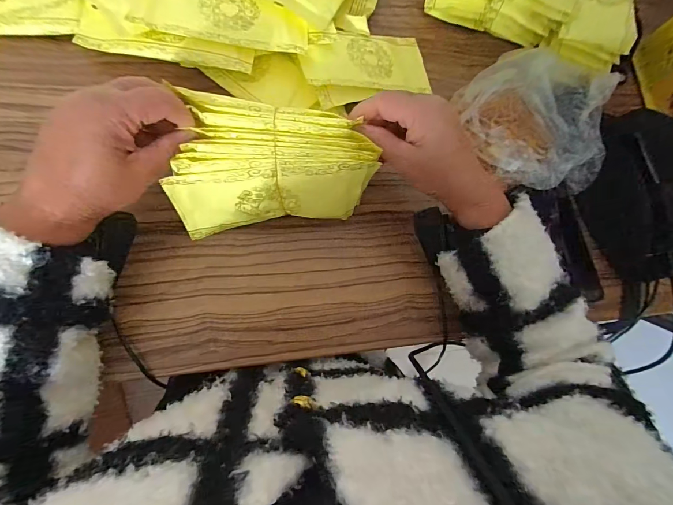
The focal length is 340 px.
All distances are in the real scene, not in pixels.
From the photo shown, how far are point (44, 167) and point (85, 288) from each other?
86mm

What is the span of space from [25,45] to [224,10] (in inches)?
7.98

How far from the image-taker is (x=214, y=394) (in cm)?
26.2

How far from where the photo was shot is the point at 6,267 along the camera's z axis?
8.45 inches

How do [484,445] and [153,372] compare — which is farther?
[153,372]

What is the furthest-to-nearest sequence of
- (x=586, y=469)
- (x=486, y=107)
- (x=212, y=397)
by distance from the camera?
1. (x=486, y=107)
2. (x=212, y=397)
3. (x=586, y=469)

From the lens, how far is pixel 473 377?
40.4 centimetres

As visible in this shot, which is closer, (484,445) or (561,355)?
(484,445)

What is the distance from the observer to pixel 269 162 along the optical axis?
0.293m

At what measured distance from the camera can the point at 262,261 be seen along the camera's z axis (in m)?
0.353

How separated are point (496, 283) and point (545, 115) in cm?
24.5

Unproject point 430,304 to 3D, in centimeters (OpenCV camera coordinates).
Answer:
(10.2, 5.6, 37.1)

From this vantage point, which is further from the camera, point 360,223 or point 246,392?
point 360,223

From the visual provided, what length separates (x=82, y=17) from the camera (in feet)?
1.164

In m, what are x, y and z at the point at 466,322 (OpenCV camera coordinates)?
(0.135, 0.073, 0.356)

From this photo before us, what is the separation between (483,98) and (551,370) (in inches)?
11.96

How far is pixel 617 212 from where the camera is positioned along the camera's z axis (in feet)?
1.474

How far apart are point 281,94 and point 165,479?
1.196 ft

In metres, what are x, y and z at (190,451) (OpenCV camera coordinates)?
(-0.081, 0.111, 0.189)

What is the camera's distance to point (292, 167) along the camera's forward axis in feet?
0.974

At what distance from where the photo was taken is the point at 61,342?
23.9 cm

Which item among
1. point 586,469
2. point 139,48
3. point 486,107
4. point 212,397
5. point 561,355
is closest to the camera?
point 586,469

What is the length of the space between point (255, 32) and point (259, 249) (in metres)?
0.229
